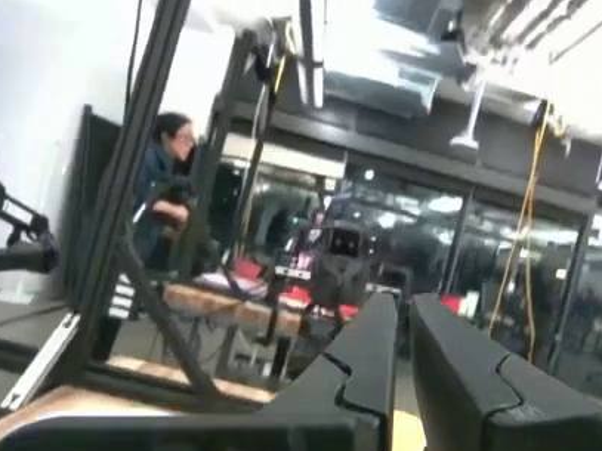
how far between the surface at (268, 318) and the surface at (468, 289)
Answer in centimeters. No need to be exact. 297 centimeters.
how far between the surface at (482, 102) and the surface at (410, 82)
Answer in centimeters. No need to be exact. 84 centimeters.
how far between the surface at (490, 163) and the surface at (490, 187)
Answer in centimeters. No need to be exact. 23 centimeters.
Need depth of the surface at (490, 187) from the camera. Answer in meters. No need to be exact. 4.26 meters.
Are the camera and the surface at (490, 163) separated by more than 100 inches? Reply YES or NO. YES.
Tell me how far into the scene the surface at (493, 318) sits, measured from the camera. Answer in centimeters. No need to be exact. 411 centimeters.
